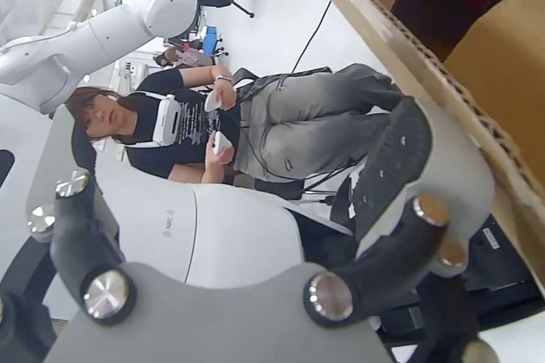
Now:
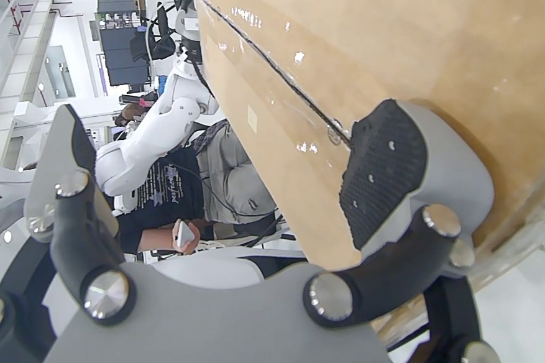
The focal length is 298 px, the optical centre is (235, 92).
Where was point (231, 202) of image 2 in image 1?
[265, 157]
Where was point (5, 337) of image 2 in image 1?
on the gripper
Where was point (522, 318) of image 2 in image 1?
out of view
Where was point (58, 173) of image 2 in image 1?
on the gripper
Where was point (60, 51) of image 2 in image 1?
out of view
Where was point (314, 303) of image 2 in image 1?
on the gripper
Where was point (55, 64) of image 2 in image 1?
out of view
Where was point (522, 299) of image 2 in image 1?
out of view
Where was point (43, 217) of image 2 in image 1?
on the gripper
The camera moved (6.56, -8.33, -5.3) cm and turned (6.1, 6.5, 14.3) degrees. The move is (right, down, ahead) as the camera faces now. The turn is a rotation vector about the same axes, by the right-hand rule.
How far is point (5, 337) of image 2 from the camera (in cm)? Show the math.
Match in image 1: it moves with the camera, so can't triangulate
Estimated depth ≈ 5.3 cm
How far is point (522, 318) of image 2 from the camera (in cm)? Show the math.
Match in image 1: out of view, so can't triangulate
Estimated depth ≈ 21.1 cm
